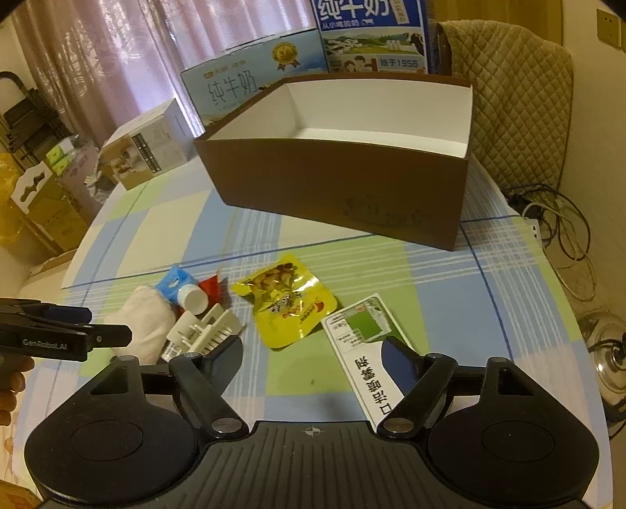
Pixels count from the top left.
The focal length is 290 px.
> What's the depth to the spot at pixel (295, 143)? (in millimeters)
Around 277 millimeters.
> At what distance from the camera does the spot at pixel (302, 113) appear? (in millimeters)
Estimated at 514 millimeters.
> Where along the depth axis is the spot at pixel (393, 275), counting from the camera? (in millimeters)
Roughly 295 millimeters from the viewpoint.
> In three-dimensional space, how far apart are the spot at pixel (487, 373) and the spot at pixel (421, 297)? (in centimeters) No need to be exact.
They're about 21 centimeters apart.
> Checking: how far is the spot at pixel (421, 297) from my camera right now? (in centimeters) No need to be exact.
The depth is 27 centimeters.
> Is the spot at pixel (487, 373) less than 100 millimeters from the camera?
yes
